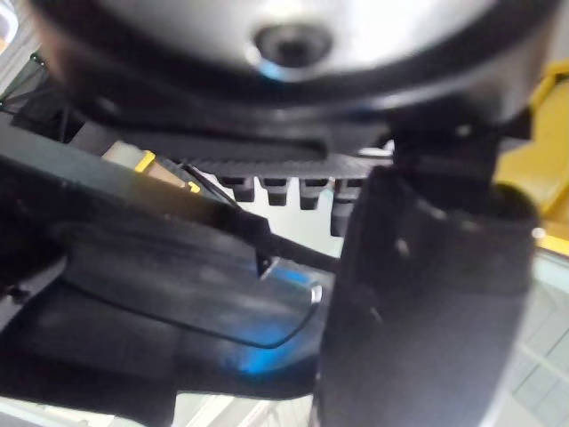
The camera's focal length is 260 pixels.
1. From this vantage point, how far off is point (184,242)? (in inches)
Around 5.9 inches
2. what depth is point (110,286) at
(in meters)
Around 0.159 meters
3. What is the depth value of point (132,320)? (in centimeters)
Around 17.0 centimeters
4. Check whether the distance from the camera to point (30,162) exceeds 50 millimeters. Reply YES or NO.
YES
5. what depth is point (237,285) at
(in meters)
Around 0.171 meters
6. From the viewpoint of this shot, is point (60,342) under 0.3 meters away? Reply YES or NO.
YES
